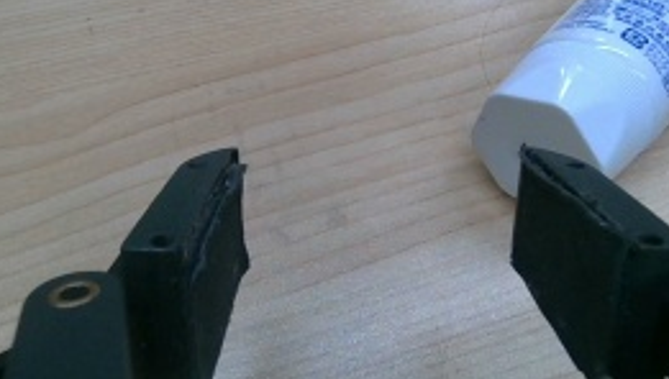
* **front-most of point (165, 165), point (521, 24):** point (165, 165)
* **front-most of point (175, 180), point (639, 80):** point (175, 180)
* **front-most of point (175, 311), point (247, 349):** point (175, 311)
